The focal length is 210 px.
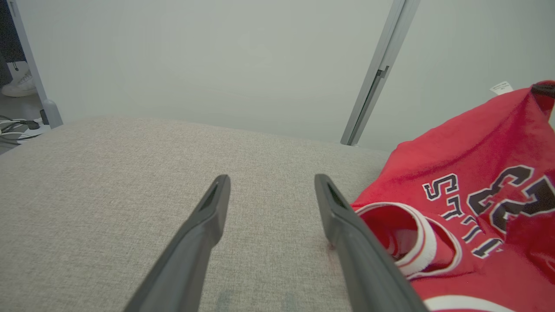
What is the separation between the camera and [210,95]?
2.105 feet

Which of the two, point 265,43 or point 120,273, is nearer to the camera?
point 120,273

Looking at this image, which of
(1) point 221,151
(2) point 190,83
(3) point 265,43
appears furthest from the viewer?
(2) point 190,83

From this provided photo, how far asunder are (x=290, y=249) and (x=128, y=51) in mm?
689

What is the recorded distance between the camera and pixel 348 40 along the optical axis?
1.854 feet

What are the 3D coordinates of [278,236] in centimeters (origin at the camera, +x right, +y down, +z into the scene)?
(0.1, 6.6, 20.0)

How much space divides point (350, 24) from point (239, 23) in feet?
0.94

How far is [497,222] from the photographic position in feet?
0.75

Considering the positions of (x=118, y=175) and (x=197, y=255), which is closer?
(x=197, y=255)

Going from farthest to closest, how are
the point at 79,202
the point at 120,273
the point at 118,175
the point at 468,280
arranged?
the point at 118,175
the point at 79,202
the point at 468,280
the point at 120,273

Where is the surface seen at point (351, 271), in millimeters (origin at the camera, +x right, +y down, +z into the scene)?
(23, 32, 64)

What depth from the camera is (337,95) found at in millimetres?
649

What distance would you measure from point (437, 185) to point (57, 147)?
49.7 cm

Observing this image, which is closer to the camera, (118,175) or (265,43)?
(118,175)

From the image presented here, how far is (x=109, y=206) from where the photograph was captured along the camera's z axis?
0.20m

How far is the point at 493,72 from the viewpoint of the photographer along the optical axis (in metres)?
0.61

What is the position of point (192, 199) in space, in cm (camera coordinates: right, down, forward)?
(-8.8, 3.5, 22.1)

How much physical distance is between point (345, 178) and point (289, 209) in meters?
0.11

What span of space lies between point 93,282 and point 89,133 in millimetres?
265

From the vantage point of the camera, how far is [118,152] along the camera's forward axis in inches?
10.81

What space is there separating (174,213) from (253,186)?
0.293ft

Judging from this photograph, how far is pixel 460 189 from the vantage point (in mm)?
260

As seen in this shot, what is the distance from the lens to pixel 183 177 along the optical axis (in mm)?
248
